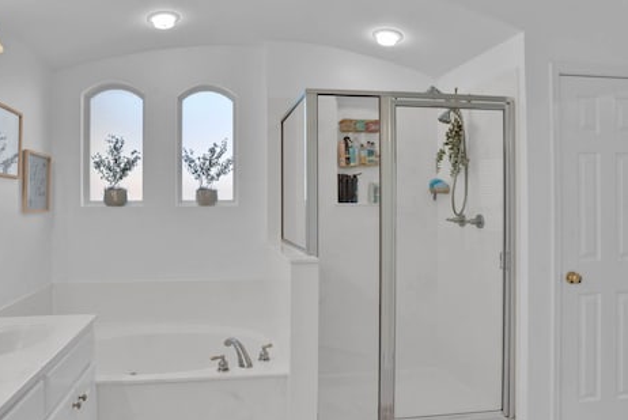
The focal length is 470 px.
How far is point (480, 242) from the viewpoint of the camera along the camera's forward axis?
304 centimetres

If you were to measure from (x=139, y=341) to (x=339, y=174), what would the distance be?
1.89m

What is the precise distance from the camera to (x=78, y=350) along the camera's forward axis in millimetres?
1939

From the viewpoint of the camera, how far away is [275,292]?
287 centimetres

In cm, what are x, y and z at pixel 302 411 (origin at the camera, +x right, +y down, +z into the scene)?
(-6, 102, 237)

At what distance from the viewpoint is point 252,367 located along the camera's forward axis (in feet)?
8.10

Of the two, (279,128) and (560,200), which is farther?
(279,128)

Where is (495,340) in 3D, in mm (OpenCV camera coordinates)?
(1089, 791, 2940)

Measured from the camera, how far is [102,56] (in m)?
3.38

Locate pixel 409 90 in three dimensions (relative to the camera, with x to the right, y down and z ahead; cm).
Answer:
(74, -94, 378)

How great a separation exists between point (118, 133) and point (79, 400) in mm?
2234

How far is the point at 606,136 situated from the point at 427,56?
1258mm

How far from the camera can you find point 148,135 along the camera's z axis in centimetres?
356

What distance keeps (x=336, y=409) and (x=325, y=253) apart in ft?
2.88

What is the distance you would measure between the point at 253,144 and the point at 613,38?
7.86ft

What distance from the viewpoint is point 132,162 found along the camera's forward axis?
3501mm

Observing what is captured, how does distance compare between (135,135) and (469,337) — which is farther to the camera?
(135,135)

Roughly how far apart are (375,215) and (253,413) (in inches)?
49.6

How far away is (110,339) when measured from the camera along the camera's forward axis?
3192mm

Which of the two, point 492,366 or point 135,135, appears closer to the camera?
point 492,366

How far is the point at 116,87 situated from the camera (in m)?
3.56
